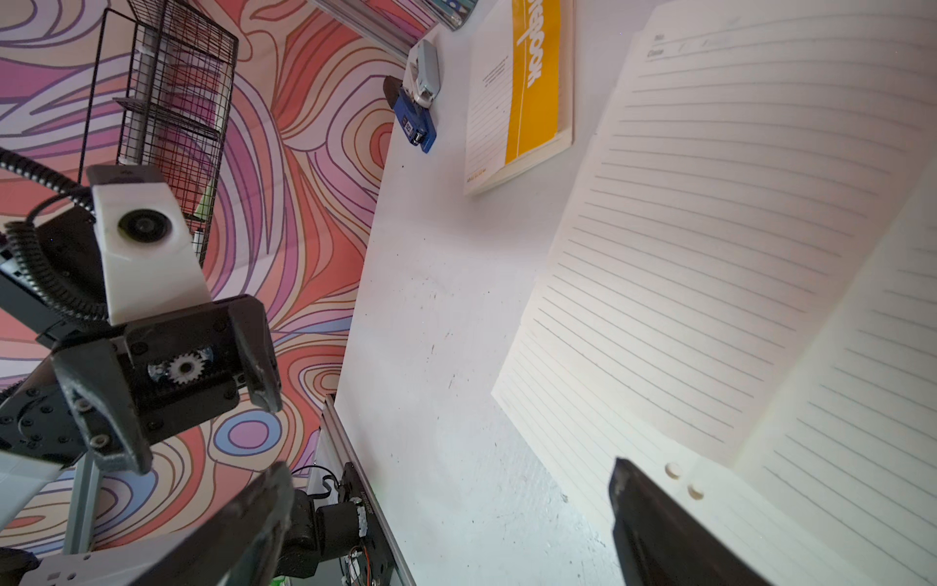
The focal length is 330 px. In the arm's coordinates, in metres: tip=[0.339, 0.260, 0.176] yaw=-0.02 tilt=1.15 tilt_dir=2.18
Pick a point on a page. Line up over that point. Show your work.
Page: pixel (763, 145)
Where the gripper would land: (681, 455)
Error right in the picture ≈ 0.073 m
Error up in the picture ≈ 0.144 m
Picture right, in the arm's axes = (cos(yaw), sin(yaw)) = (cos(-0.02), sin(-0.02)) = (1.000, -0.020)
Picture up, in the arm's axes = (-sin(yaw), cos(yaw)) = (0.020, 1.000)
Move = error right × picture right + error up × picture up = 0.073 × (1.000, -0.020) + 0.144 × (0.020, 1.000) = (0.076, 0.143) m
Goal = tip + move = (0.339, 0.260) + (0.076, 0.143) = (0.415, 0.403) m
Distance to move = √(0.076² + 0.143²) = 0.162 m
Already lined up (within 0.02 m)? 0.162 ≥ 0.02, so no
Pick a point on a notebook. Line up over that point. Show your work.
Notebook: pixel (519, 127)
Where the gripper would land: (681, 455)
Error right in the picture ≈ -0.075 m
Error up in the picture ≈ 0.270 m
Picture right, in the arm's axes = (cos(yaw), sin(yaw)) = (cos(-0.02), sin(-0.02)) = (1.000, -0.020)
Picture up, in the arm's axes = (-sin(yaw), cos(yaw)) = (0.020, 1.000)
Move = error right × picture right + error up × picture up = -0.075 × (1.000, -0.020) + 0.270 × (0.020, 1.000) = (-0.070, 0.272) m
Goal = tip + move = (0.339, 0.260) + (-0.070, 0.272) = (0.269, 0.532) m
Distance to move = √((-0.070)² + 0.272²) = 0.281 m
Already lined up (within 0.02 m)? 0.281 ≥ 0.02, so no
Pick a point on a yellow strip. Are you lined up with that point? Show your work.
Yellow strip: pixel (535, 100)
Where the gripper would land: (681, 455)
Error right in the picture ≈ -0.052 m
Error up in the picture ≈ 0.277 m
Picture right, in the arm's axes = (cos(yaw), sin(yaw)) = (cos(-0.02), sin(-0.02)) = (1.000, -0.020)
Picture up, in the arm's axes = (-sin(yaw), cos(yaw)) = (0.020, 1.000)
Move = error right × picture right + error up × picture up = -0.052 × (1.000, -0.020) + 0.277 × (0.020, 1.000) = (-0.046, 0.278) m
Goal = tip + move = (0.339, 0.260) + (-0.046, 0.278) = (0.293, 0.538) m
Distance to move = √((-0.046)² + 0.278²) = 0.282 m
Lined up (within 0.02 m)? 0.282 ≥ 0.02, so no
